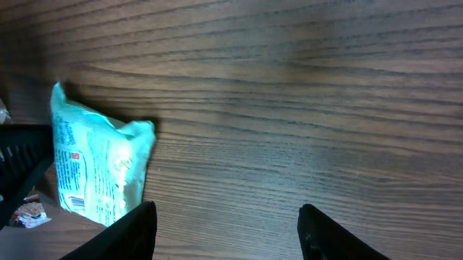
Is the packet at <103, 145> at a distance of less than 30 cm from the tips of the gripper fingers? Yes
